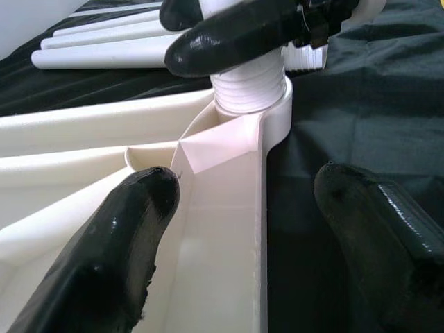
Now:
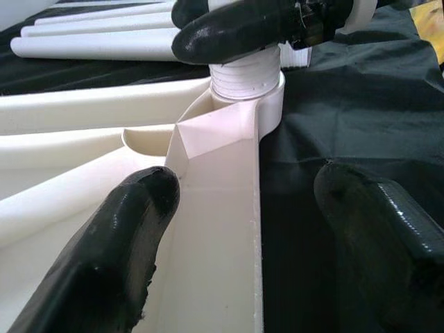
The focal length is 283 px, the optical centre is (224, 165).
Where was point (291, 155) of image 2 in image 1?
[302, 168]
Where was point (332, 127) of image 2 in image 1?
[348, 137]
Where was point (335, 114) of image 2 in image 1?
[352, 122]
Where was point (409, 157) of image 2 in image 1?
[435, 170]
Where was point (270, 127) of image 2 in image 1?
[278, 138]
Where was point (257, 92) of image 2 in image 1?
[262, 104]
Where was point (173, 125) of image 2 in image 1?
[175, 143]
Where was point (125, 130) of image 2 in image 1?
[129, 149]
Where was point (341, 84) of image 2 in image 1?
[359, 88]
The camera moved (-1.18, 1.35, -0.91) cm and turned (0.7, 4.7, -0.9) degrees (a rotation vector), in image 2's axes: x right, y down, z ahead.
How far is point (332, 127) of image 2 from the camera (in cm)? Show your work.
Same point in image 1: (348, 137)
Lens distortion: small
Without the rotation = (348, 137) rotated by (-0.7, -4.7, 0.9) degrees = (321, 143)
Disparity in y = 143 - 127 = 16 px
Pixels from centre = 143 - 165 = -22 px
Depth = (focal length * move down - pixels from centre * move ahead) / disparity = (283 * 1.35 - (-22) * (-0.91)) / 16 = (382.05 - 20.02) / 16 = 362.03 / 16 = 22.6 cm
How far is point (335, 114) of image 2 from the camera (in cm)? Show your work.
Same point in image 1: (352, 122)
Lens distortion: small
Without the rotation = (352, 122) rotated by (-0.7, -4.7, 0.9) degrees = (325, 129)
Disparity in y = 129 - 114 = 15 px
Pixels from centre = 129 - 165 = -36 px
Depth = (focal length * move down - pixels from centre * move ahead) / disparity = (283 * 1.35 - (-36) * (-0.91)) / 15 = (382.05 - 32.76) / 15 = 349.29 / 15 = 23.3 cm
